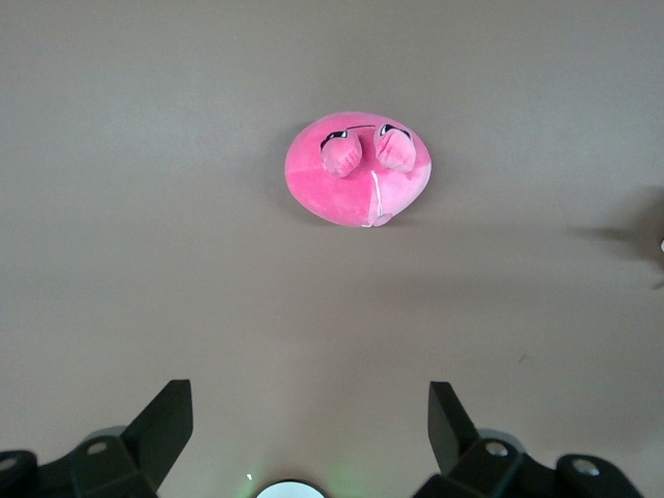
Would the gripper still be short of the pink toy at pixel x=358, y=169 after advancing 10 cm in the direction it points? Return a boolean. True
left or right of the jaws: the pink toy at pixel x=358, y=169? right
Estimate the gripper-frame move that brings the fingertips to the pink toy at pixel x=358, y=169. 3.7 cm to the right, 13.4 cm up and 32.7 cm forward
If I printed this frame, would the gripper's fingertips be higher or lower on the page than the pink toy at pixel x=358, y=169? Lower
